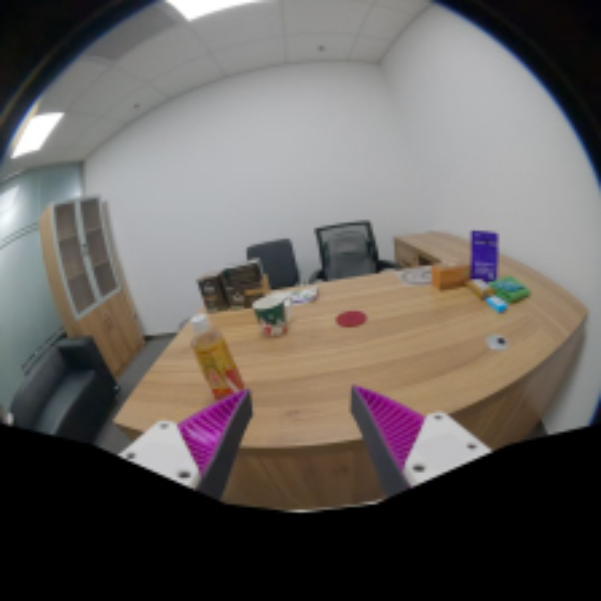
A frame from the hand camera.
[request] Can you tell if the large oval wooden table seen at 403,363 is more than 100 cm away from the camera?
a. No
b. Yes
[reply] a. No
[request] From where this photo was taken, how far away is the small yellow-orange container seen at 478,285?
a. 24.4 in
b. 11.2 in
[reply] a. 24.4 in
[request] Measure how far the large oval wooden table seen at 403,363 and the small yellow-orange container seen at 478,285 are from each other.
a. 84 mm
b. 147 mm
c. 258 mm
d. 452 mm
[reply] d. 452 mm
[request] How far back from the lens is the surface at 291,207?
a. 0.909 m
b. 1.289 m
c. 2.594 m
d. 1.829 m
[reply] d. 1.829 m
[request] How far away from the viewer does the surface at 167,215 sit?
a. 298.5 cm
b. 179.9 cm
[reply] b. 179.9 cm
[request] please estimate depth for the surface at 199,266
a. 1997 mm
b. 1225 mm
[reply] a. 1997 mm
